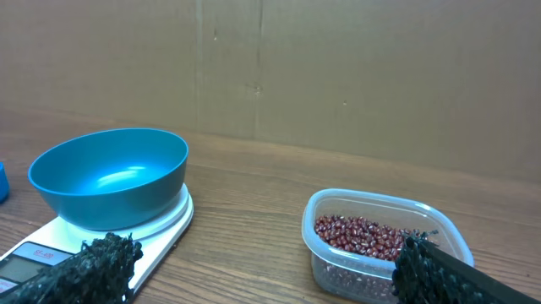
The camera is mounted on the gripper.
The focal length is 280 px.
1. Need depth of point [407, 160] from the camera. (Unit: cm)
About 58.7 cm.
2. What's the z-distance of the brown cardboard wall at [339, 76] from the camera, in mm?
About 554 mm.
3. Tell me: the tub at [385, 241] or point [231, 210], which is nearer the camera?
The tub at [385, 241].
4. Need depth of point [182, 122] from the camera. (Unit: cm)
About 68.2 cm.
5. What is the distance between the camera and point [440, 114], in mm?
About 536 mm.
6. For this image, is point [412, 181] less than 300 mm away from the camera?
No.
